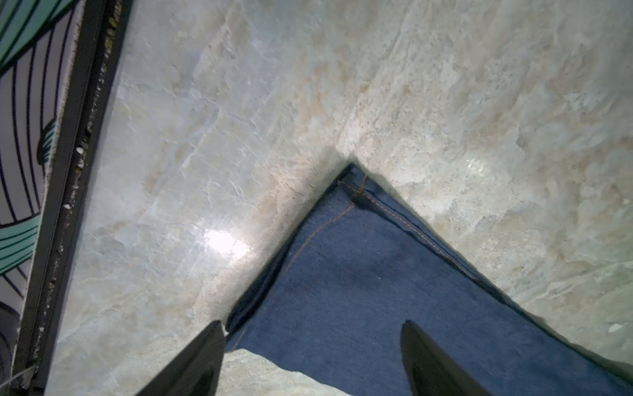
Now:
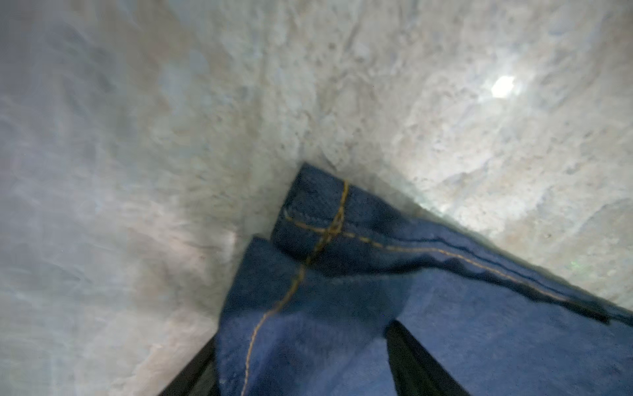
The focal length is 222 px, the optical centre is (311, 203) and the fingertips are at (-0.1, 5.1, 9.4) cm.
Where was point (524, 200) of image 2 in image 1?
[443, 203]
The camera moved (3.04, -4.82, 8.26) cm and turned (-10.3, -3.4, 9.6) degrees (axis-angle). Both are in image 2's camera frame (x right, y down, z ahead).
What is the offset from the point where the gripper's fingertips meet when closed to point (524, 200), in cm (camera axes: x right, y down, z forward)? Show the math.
In image 1: (443, 203)
Lens distortion: small
Corrected for the turn = (443, 203) rotated by (10.3, 3.4, -9.6) degrees = (460, 137)
Parallax in x = 460 − 524 = -64 px
Pixels from centre = 460 − 311 = 149 px
Depth = (focal length × move right − pixels from centre × move ahead) ÷ parallax = (222 × 3.04 − 149 × 8.26) ÷ (-64) = (674.88 − 1230.74) ÷ (-64) = -555.86 ÷ (-64) = 8.7 cm
Right of the camera = (x − centre x) × depth ÷ focal length = (524 − 311) × 8.7 ÷ 222 = 8.3 cm
Down from the camera = (y − centre y) × depth ÷ focal length = (200 − 203) × 8.7 ÷ 222 = -0.1 cm
From the fingertips = (right, down, depth) − fingertips = (8.3, -0.1, 8.7) − (-0.1, 5.1, 9.4) = (8.4, -5.2, -0.7) cm
Between the fingers? no
